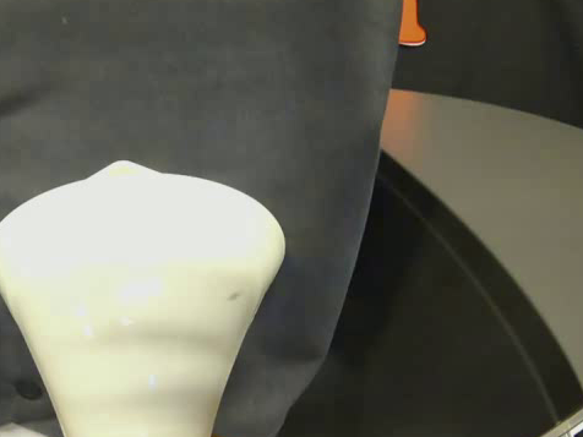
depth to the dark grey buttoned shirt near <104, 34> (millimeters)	123
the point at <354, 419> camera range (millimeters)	191
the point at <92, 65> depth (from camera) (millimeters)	127
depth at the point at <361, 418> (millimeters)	189
